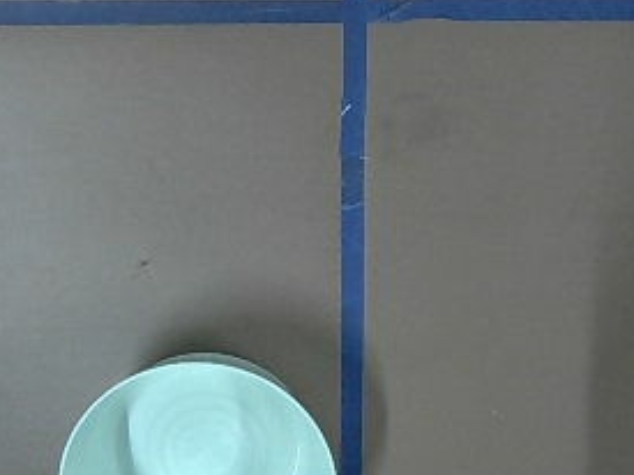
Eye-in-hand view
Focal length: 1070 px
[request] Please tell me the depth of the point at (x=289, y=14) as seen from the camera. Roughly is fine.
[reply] Around 45 cm.
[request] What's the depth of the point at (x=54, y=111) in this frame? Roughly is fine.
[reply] Close to 46 cm.
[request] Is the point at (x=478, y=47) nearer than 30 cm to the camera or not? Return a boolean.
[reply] False
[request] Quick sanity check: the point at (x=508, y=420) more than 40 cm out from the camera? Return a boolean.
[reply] True
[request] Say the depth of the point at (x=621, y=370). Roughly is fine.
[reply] Roughly 49 cm from the viewpoint.
